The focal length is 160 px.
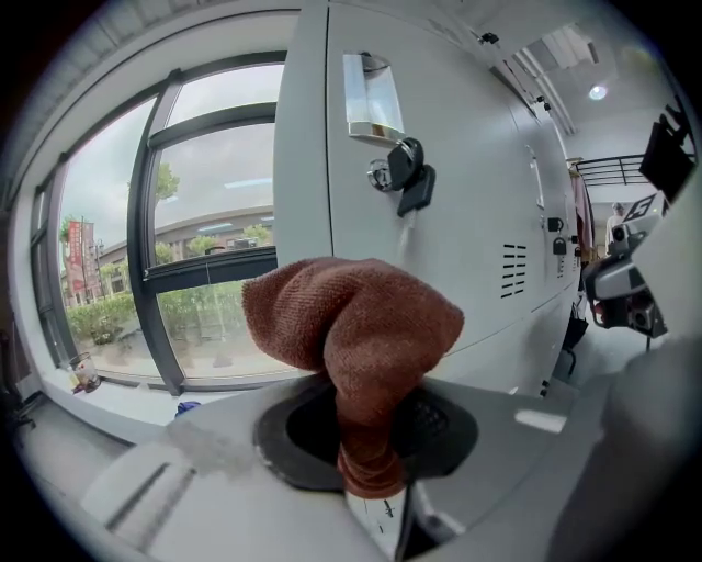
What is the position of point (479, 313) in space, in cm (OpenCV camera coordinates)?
(12.3, 2.9, 13.9)

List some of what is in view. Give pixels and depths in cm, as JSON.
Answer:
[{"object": "cloth", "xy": [362, 319], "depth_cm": 6.5}]

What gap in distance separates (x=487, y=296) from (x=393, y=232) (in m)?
0.124

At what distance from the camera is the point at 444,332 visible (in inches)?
2.76

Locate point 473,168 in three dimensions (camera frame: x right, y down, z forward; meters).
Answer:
(0.106, -0.104, 0.112)

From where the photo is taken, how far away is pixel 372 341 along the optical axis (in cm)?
6.6

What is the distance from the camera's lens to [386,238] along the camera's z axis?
10.0cm

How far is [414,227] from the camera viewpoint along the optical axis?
4.08 inches

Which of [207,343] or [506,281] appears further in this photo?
[207,343]

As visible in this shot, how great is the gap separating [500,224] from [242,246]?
34.79 inches

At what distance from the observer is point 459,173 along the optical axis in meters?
0.108

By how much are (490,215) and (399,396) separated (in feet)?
0.560

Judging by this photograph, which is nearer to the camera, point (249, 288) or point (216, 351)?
point (249, 288)

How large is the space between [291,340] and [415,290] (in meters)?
0.059

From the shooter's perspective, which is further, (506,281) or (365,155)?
(506,281)

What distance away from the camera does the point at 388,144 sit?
8.9 centimetres

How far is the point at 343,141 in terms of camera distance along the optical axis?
0.081 m

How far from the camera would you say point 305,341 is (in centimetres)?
6.8
